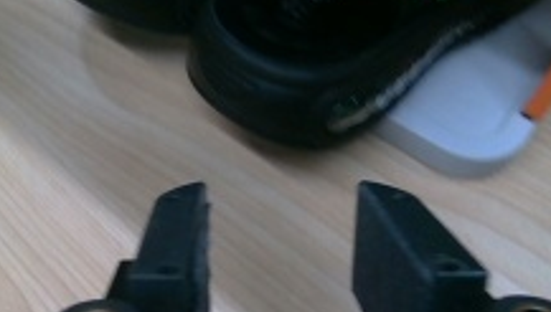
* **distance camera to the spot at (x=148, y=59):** 23 centimetres.
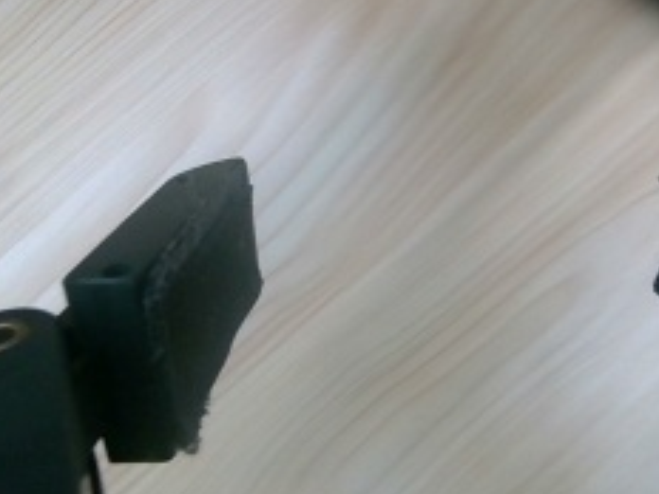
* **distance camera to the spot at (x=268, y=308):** 20 centimetres.
